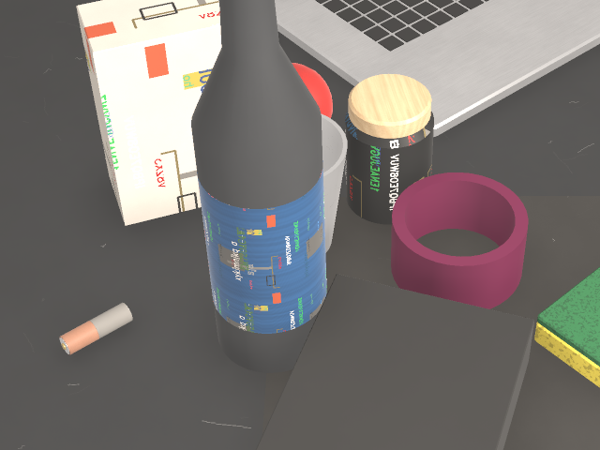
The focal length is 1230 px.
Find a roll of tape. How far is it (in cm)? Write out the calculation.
Pixel: (462, 212)
Edge pixels: (392, 220), (524, 251)
Size in pixels = sqrt((524 - 392)^2 + (251 - 220)^2) = 136 px
True size: about 9.2 cm
Depth = focal length * true size / size in pixels = 1230 * 9.2 / 136 = 83.2 cm
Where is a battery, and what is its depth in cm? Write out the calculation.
Pixel: (96, 328)
Edge pixels: (62, 347), (128, 310)
Size in pixels = sqrt((128 - 62)^2 + (347 - 310)^2) = 76 px
True size: about 5.1 cm
Depth = focal length * true size / size in pixels = 1230 * 5.1 / 76 = 82.5 cm
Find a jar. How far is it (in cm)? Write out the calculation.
Pixel: (386, 142)
Edge pixels: (389, 74), (389, 224)
Size in pixels = 224 - 74 = 150 px
True size: about 11.0 cm
Depth = focal length * true size / size in pixels = 1230 * 11.0 / 150 = 90.2 cm
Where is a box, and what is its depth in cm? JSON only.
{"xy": [150, 96], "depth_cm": 84.9}
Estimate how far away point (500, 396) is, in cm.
74.1
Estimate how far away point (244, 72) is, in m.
0.668
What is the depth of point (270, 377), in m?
0.812
